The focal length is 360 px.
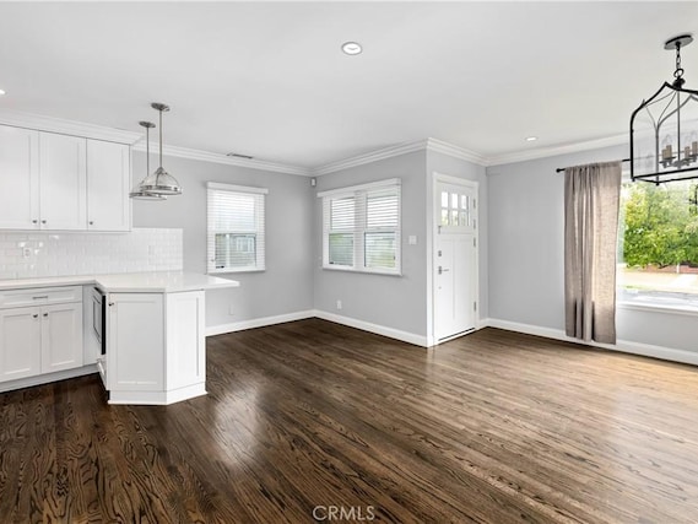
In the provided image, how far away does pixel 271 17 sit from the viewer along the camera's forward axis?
2125mm

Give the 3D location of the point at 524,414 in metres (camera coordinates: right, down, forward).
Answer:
(1.39, 1.21, 2.84)

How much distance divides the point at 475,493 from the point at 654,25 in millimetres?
2903

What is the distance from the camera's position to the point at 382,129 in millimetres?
4140

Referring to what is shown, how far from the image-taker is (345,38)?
232 centimetres

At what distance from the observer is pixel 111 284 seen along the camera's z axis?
131 inches

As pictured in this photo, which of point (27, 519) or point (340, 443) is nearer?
point (27, 519)

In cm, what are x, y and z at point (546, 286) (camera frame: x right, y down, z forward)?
(276, 34, 499)

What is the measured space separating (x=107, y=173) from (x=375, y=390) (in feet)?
12.6

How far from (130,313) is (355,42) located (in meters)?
2.75

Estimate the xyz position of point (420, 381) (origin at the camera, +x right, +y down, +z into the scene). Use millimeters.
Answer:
(702, 1164, 3549)

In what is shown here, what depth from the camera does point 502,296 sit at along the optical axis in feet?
18.1

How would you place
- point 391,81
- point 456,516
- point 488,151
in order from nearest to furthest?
point 456,516 → point 391,81 → point 488,151

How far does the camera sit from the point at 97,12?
2.11 metres

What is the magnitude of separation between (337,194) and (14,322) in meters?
4.11

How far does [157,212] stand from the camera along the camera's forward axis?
4877mm

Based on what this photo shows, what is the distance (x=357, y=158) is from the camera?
545 centimetres

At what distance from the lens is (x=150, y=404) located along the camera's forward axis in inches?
123

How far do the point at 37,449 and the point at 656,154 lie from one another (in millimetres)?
4430

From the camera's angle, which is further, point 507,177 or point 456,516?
point 507,177

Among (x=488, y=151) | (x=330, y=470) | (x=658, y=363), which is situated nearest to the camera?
(x=330, y=470)

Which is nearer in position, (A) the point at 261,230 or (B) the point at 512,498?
(B) the point at 512,498

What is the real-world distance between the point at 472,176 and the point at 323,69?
11.0ft
